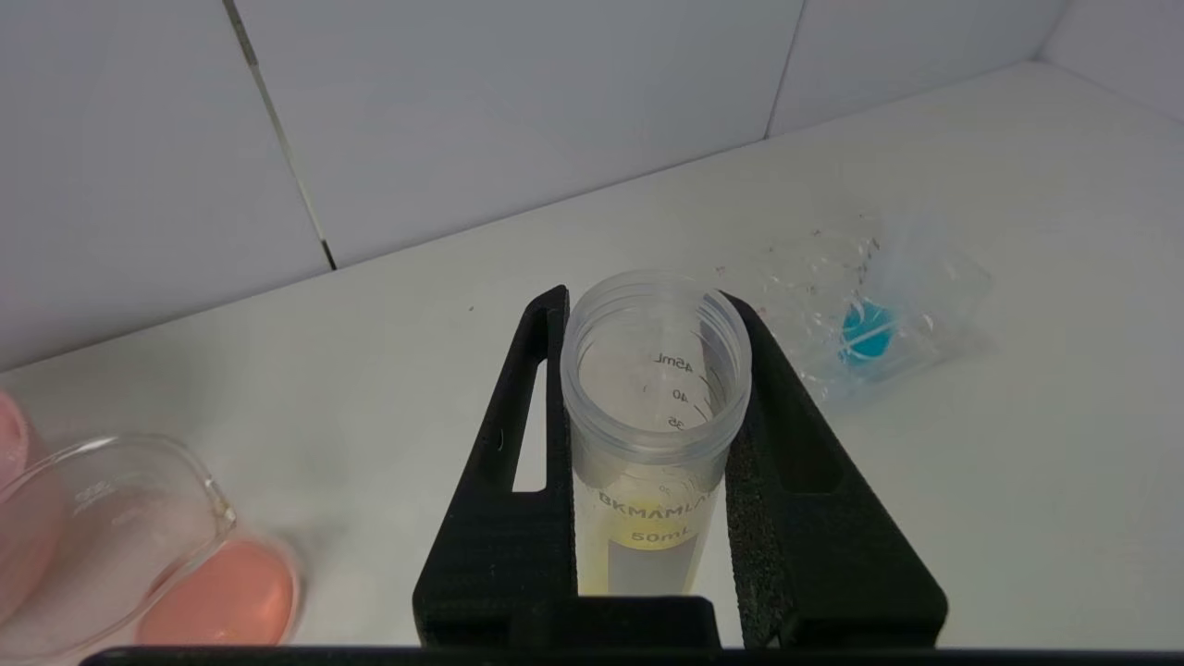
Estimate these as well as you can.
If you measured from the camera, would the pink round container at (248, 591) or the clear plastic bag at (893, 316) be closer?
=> pink round container
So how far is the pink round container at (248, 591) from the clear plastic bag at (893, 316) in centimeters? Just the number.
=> 43.2
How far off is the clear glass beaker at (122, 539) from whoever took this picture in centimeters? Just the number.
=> 30.9
